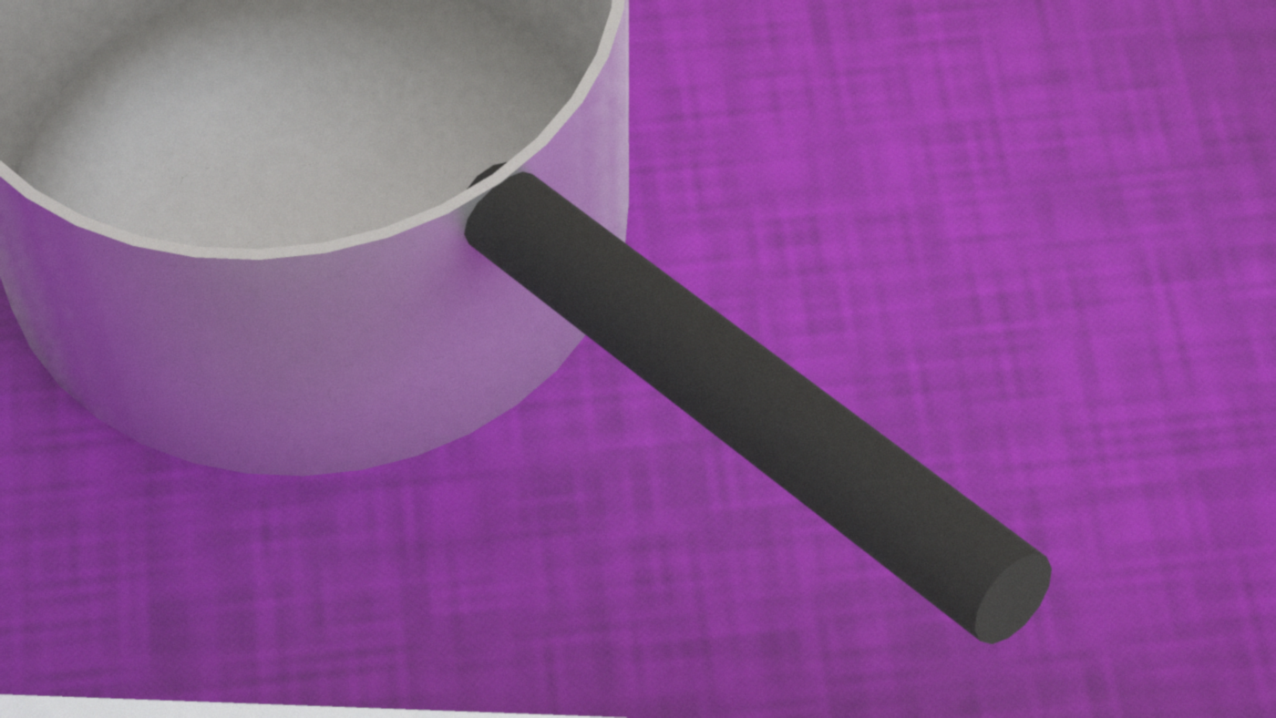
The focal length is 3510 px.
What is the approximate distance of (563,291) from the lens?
78.6 centimetres

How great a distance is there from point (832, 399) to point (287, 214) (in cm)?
21.6

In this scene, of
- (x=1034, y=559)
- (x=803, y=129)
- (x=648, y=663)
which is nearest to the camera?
(x=1034, y=559)

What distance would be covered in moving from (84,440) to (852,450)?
0.236 metres

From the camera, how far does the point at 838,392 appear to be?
2.899 feet

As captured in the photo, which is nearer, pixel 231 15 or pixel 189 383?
pixel 189 383

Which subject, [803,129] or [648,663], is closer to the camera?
[648,663]

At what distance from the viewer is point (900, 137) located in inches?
36.58

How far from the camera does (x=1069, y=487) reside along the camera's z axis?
866 mm

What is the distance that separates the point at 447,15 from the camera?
0.952 m

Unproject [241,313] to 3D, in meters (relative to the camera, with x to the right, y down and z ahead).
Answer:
(-0.092, -0.010, 0.813)

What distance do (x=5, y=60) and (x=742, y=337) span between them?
24.3 centimetres

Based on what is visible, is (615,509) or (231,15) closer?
(615,509)

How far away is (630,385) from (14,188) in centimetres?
16.9

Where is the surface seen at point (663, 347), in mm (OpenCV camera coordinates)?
(5, -2, 766)

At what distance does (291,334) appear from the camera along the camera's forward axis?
821mm

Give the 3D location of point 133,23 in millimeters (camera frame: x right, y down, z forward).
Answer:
(-137, -91, 951)

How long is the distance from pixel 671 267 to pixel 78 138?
163mm

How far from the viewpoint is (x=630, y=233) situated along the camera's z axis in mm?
913

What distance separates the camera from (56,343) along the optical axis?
0.867 meters

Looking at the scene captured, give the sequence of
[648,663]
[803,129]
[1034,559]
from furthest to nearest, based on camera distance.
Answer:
1. [803,129]
2. [648,663]
3. [1034,559]

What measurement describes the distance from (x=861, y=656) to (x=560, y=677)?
0.072 metres

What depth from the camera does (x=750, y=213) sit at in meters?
0.916
